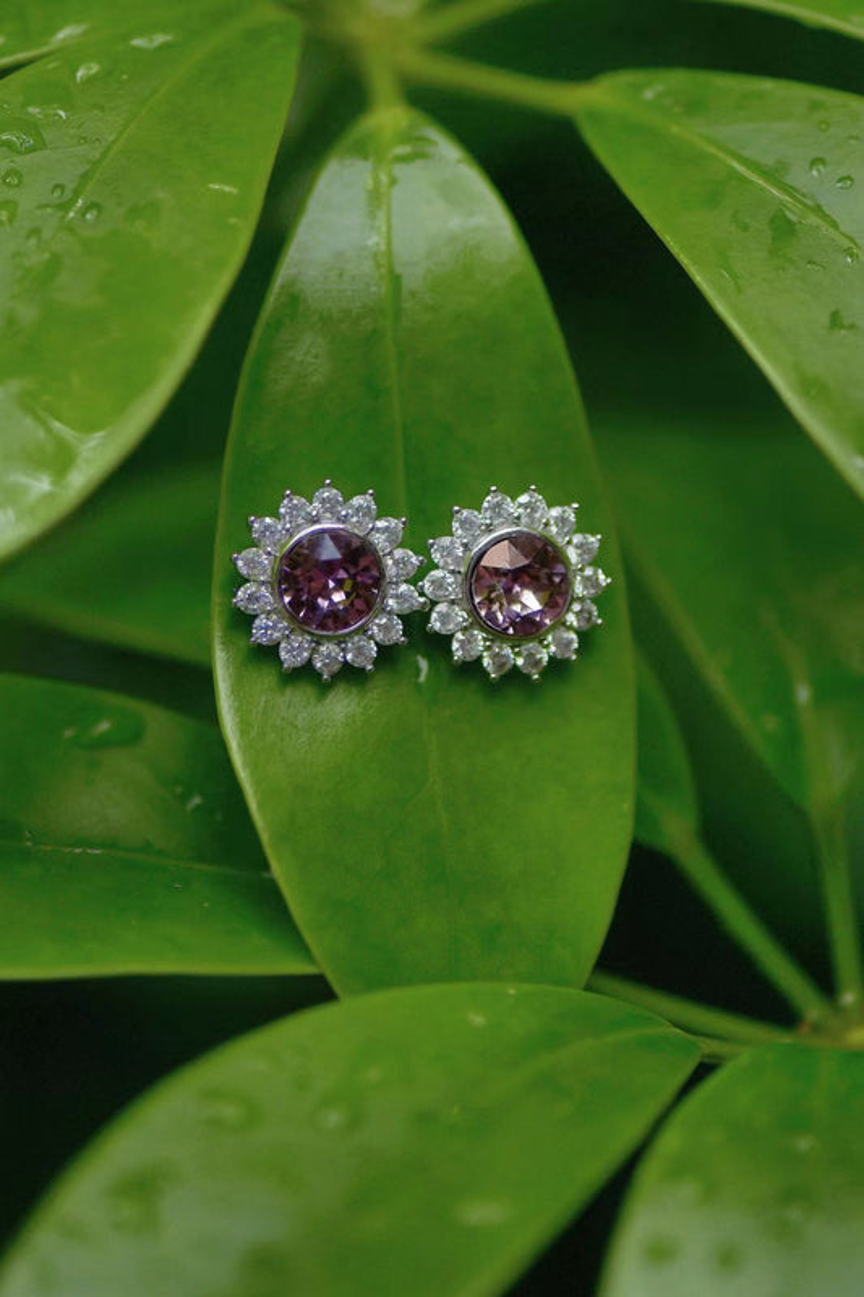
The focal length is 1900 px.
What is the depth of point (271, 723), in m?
0.133
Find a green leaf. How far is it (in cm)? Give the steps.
Position in the image: (422, 735)
Edge pixels: (383, 119), (454, 975)
Size in the image = sqrt((454 - 383)**2 + (975 - 119)**2) = 859 px
Physical size ~ 6.2 cm
Depth = focal length * physical size / size in the image = 1900 * 6.2 / 859 = 13.7 cm
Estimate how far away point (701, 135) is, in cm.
14.1
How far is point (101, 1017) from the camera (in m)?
0.173
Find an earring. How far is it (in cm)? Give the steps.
Position in the image: (328, 581)
Edge pixels: (315, 493), (339, 670)
Size in the image = sqrt((339 - 315)**2 + (670 - 493)**2) = 179 px
Physical size ~ 1.3 cm
Depth = focal length * physical size / size in the image = 1900 * 1.3 / 179 = 13.8 cm
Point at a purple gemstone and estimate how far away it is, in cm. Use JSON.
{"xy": [519, 586], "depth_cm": 14.3}
